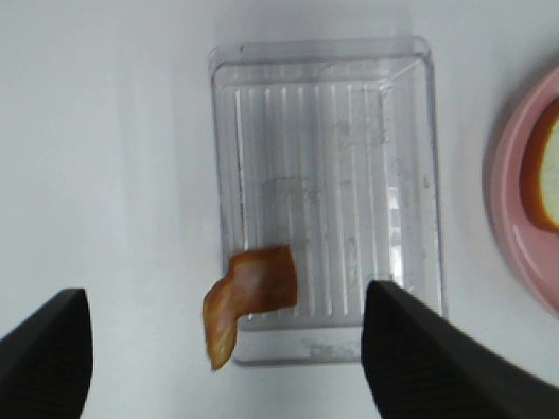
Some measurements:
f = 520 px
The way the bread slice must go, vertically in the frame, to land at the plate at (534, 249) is down.
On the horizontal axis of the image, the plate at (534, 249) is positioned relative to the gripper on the right.
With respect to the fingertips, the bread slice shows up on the right side of the frame.
